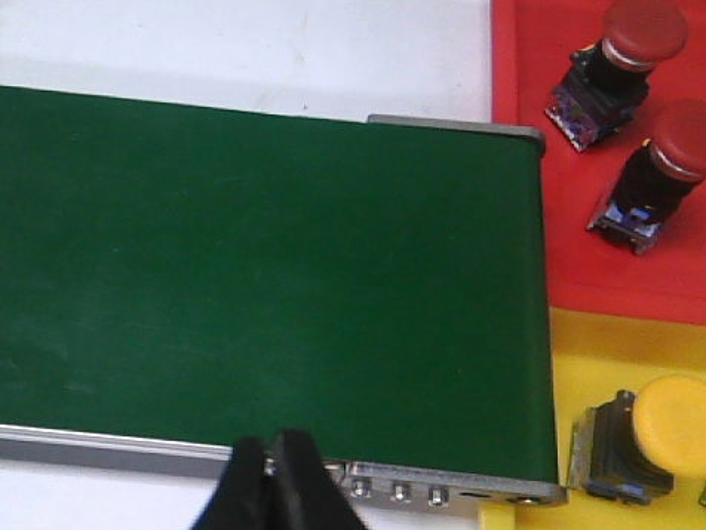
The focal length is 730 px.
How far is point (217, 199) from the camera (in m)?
0.306
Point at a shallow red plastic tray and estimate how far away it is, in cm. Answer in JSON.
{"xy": [690, 279], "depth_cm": 36.9}
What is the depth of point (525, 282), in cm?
29.5
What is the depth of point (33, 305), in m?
0.285
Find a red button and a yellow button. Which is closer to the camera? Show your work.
Red button: at (644, 24), depth: about 33.7 cm
Yellow button: at (685, 425), depth: about 26.3 cm
Compare the depths: 26.3 < 33.7
Closer: yellow button
